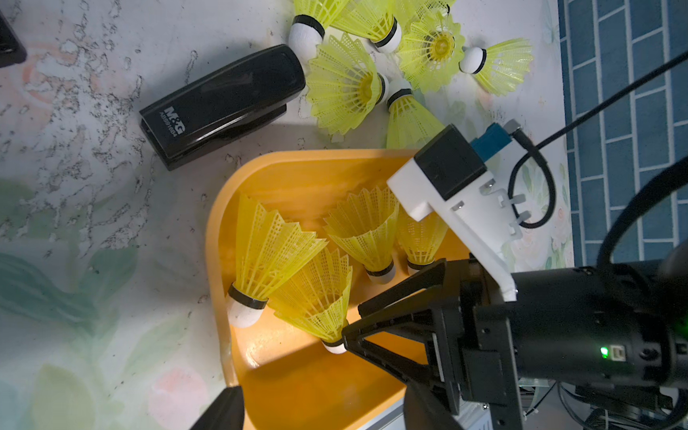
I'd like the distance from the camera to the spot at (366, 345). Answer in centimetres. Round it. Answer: 19 cm
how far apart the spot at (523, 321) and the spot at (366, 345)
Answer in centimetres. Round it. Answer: 10 cm
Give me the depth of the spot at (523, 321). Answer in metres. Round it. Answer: 0.14 m
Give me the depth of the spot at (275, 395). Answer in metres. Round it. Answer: 0.17 m
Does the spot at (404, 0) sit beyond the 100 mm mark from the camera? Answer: Yes
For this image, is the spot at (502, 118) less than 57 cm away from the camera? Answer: Yes
